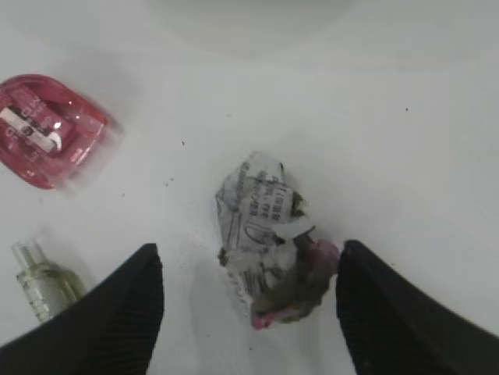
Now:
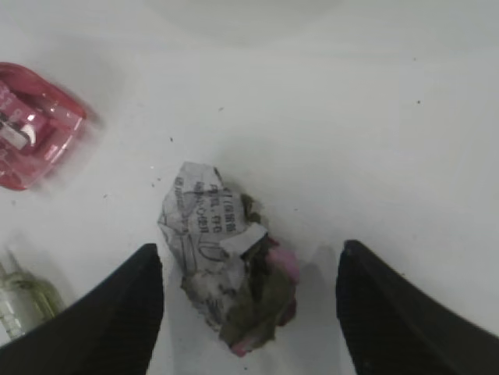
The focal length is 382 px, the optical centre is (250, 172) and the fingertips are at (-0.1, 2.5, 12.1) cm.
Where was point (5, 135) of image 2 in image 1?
[35, 140]
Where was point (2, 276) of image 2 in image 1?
[32, 266]
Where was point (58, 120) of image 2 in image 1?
[83, 126]
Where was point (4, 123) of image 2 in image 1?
[34, 129]
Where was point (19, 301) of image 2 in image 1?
[46, 288]
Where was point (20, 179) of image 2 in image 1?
[47, 179]
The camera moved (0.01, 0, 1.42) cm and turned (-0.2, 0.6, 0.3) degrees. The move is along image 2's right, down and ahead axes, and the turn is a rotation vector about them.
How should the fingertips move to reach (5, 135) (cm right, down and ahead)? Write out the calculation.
In image 1: (35, 140)
Lens distortion: small
Without the rotation = (35, 140) rotated by (0.2, -0.6, -0.3) degrees = (29, 140)
Parallax in x = 29 − 5 = 24 px
Pixels from centre = 29 − 250 = -221 px
Depth = (focal length × move right − pixels from centre × move ahead) ÷ parallax = (382 × 0.01 − (-221) × 1.42) ÷ 24 = (3.82 − (-313.82)) ÷ 24 = 317.64 ÷ 24 = 13.2 cm
Right of the camera = (x − centre x) × depth ÷ focal length = (5 − 250) × 13.2 ÷ 382 = -8.5 cm
Down from the camera = (y − centre y) × depth ÷ focal length = (135 − 172) × 13.2 ÷ 382 = -1.3 cm
Offset = (right, down, depth) − fingertips = (-8.5, -1.3, 13.2) − (-0.1, 2.5, 12.1) = (-8.4, -3.8, 1.1) cm
Between the fingers? no
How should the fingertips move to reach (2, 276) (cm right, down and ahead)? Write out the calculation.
In image 1: (32, 266)
Lens distortion: small
Without the rotation = (32, 266) rotated by (0.2, -0.6, -0.3) degrees = (27, 266)
Parallax in x = 27 − 2 = 25 px
Pixels from centre = 27 − 250 = -223 px
Depth = (focal length × move right − pixels from centre × move ahead) ÷ parallax = (382 × 0.01 − (-223) × 1.42) ÷ 25 = (3.82 − (-316.66)) ÷ 25 = 320.48 ÷ 25 = 12.8 cm
Right of the camera = (x − centre x) × depth ÷ focal length = (2 − 250) × 12.8 ÷ 382 = -8.3 cm
Down from the camera = (y − centre y) × depth ÷ focal length = (276 − 172) × 12.8 ÷ 382 = 3.5 cm
Offset = (right, down, depth) − fingertips = (-8.3, 3.5, 12.8) − (-0.1, 2.5, 12.1) = (-8.2, 1.0, 0.7) cm
Between the fingers? no
